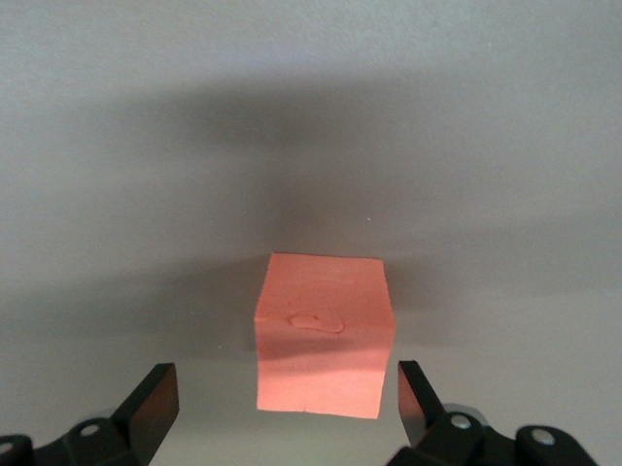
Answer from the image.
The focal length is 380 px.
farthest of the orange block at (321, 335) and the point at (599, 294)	the point at (599, 294)
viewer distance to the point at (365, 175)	7.4 in
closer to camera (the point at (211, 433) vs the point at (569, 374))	the point at (569, 374)
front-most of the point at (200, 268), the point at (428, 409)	the point at (428, 409)
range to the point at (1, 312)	9.6 in
